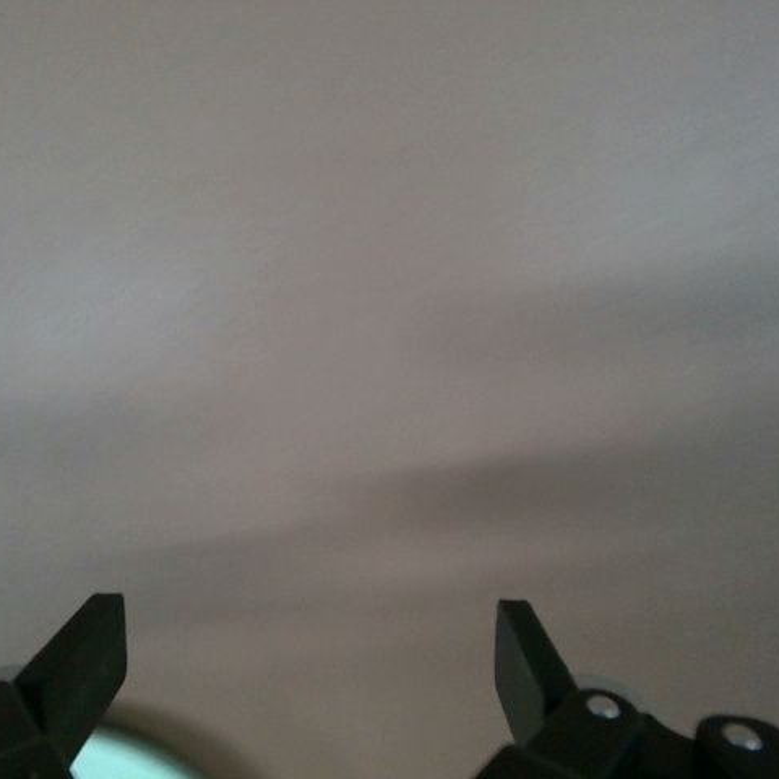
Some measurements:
hand lateral shift for the plate seen at (127, 757): 0.096 m left
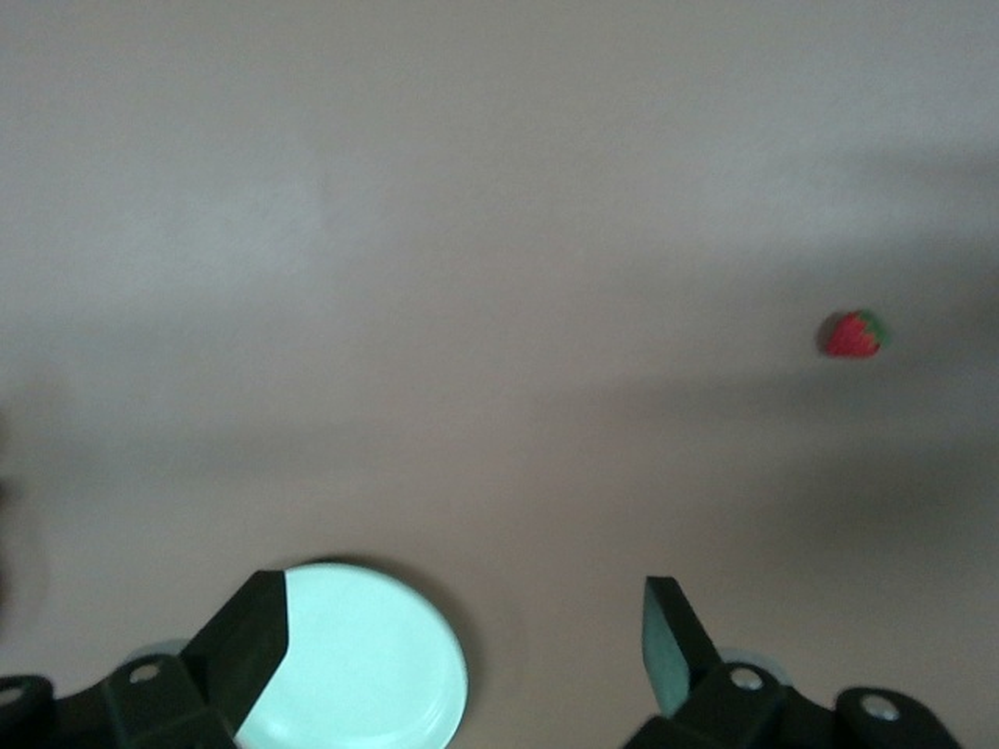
hand lateral shift for the plate seen at (367, 663): 0.100 m left
